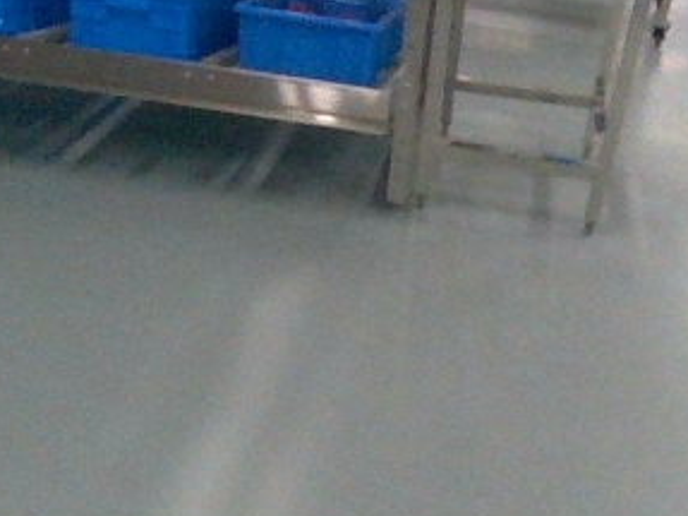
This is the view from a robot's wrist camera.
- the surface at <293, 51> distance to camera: 2.41 m
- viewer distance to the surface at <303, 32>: 2.39 m
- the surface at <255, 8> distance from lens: 2.40 m
